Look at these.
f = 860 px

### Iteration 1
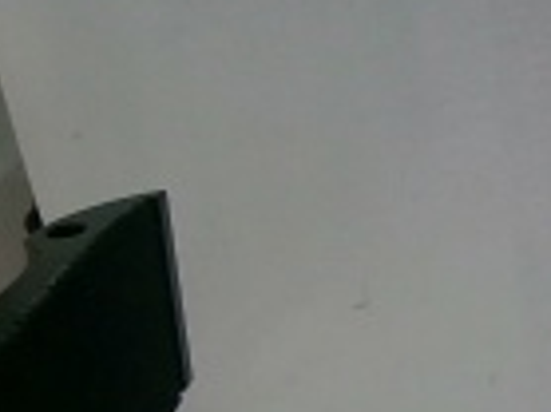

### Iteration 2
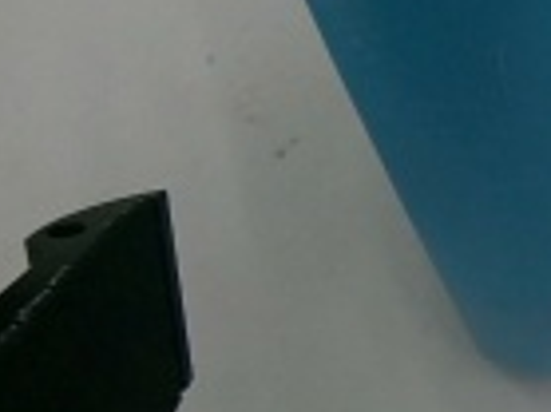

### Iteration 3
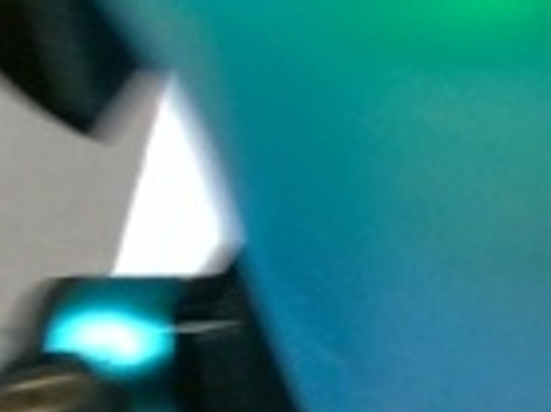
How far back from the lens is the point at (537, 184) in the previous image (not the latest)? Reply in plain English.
Along the camera's viewing axis, the point at (537, 184) in the previous image (not the latest) is 10.0 centimeters out.
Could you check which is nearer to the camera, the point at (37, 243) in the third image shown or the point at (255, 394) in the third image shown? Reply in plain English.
Between the point at (37, 243) in the third image shown and the point at (255, 394) in the third image shown, the one that comes first in depth is the point at (255, 394) in the third image shown.
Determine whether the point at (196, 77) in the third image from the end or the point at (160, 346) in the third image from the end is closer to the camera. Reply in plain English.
Of the two, the point at (196, 77) in the third image from the end and the point at (160, 346) in the third image from the end, the one nearest the camera is the point at (160, 346) in the third image from the end.
